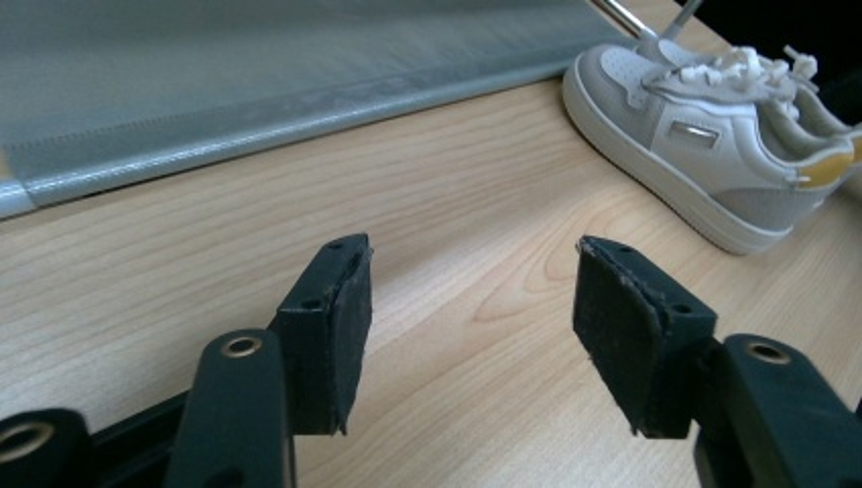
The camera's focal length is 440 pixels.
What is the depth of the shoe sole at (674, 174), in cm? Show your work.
True span ≈ 15.1 cm
Edge pixels: (564, 87), (766, 247)
Span in pixels = √((766 - 564)² + (247 - 87)²) = 258 px
Depth = focal length · true span / span in pixels = 440 · 15.1 / 258 = 25.8 cm
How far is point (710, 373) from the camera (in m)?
0.07
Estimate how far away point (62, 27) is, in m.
0.19
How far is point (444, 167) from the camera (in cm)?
22.5
